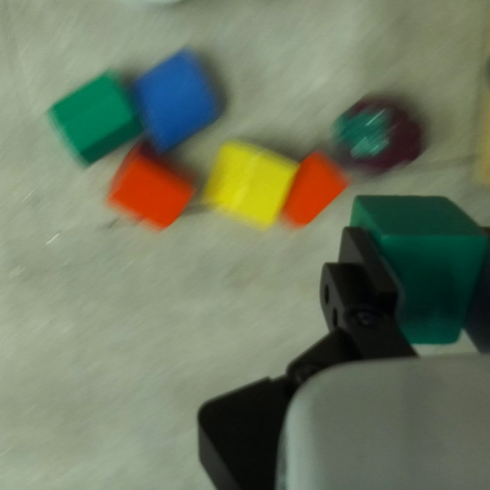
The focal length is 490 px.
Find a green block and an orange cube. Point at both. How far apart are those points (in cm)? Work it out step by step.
Green block: at (419, 238), depth: about 14.2 cm
Orange cube: at (313, 187), depth: about 31.0 cm
Offset in the image plane: about 3.6 cm
Depth offset = 31.0 - 14.2 = 16.8 cm
Total distance = sqrt(offset in the image plane^2 + depth offset^2) = sqrt(3.6^2 + 16.8^2) = 17.2 cm
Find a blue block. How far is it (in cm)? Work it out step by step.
Position in the image: (175, 98)
Edge pixels: (142, 121), (210, 78)
Apparent size = sqrt((210 - 142)^2 + (121 - 78)^2) = 80 px
Actual size: about 4.6 cm
Distance = focal length * actual size / apparent size = 490 * 4.6 / 80 = 28.2 cm
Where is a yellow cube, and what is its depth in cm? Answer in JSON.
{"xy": [250, 183], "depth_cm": 29.6}
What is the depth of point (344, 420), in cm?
7.2
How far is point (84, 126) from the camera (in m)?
0.26
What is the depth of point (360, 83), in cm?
33.0
